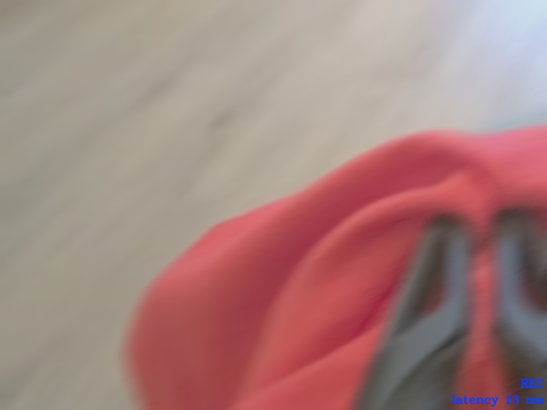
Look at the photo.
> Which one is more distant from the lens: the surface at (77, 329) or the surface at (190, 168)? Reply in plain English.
The surface at (190, 168), it's more distant.
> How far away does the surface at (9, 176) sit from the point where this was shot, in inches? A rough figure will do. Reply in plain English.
About 42 inches from the camera.
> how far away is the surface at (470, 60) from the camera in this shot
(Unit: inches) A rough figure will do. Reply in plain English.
It's roughly 38 inches from the lens.
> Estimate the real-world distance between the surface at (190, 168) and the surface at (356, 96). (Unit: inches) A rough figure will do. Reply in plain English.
10 inches or so.
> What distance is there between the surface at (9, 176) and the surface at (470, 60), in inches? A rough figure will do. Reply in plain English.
approx 26 inches
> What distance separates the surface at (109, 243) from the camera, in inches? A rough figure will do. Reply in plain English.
Depth: 36 inches.
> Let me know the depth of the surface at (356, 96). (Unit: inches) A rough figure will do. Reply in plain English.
Around 39 inches.
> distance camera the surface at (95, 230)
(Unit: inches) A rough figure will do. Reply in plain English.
Its depth is about 37 inches.
